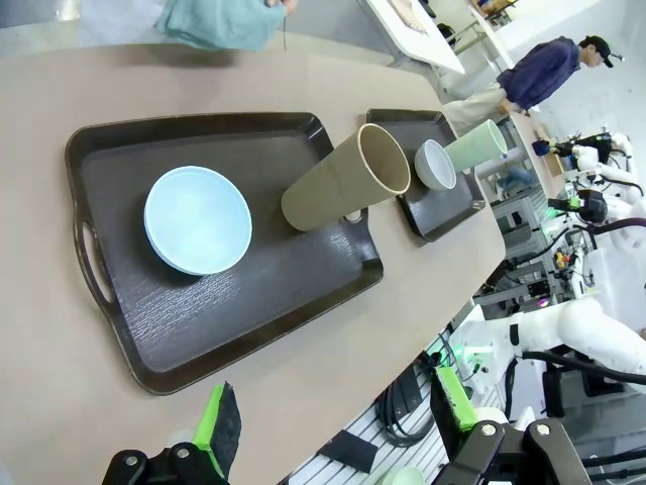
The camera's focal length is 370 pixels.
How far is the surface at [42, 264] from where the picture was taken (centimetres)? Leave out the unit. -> 28.0
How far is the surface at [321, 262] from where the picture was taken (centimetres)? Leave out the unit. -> 54.8
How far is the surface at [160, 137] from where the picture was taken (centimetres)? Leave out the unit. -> 40.2
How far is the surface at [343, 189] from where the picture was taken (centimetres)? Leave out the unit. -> 41.6
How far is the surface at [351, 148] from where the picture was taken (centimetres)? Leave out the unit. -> 38.9
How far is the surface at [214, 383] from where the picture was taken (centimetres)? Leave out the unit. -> 38.4
